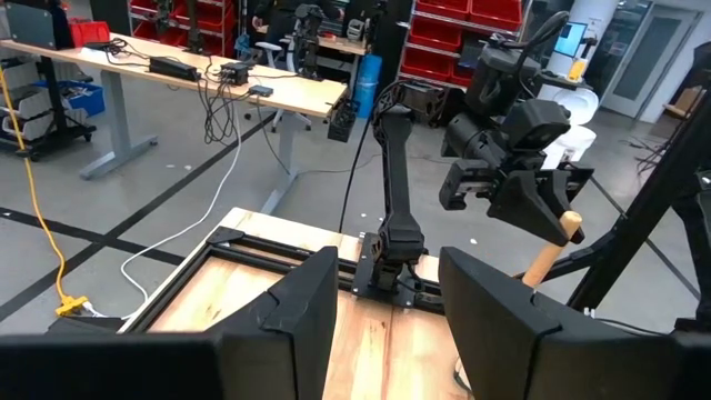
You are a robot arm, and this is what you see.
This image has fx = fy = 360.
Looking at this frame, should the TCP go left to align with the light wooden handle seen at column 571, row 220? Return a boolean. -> False
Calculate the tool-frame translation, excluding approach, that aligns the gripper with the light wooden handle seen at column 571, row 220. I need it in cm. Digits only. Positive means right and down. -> [18.3, 7.0]
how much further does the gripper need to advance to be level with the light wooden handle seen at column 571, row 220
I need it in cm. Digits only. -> 20.4
